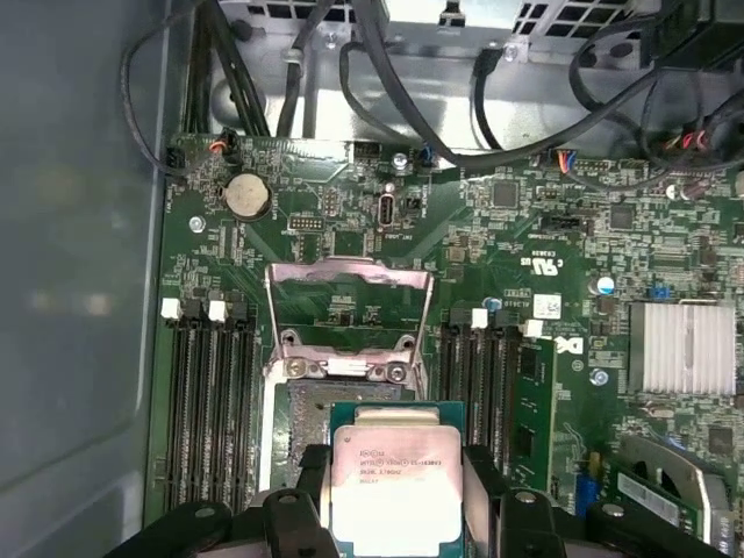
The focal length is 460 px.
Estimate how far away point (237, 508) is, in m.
0.209
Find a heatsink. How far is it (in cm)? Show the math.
Position in the image: (682, 343)
Edge pixels: (631, 347), (735, 351)
Apparent span = √((735 − 631)² + (351 − 347)²) = 104 px
True span ≈ 4.6 cm
Distance from the camera = focal length × true span / apparent span = 460 × 4.6 / 104 = 20.3 cm
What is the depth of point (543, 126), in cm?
23.8
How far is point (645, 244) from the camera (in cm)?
22.3
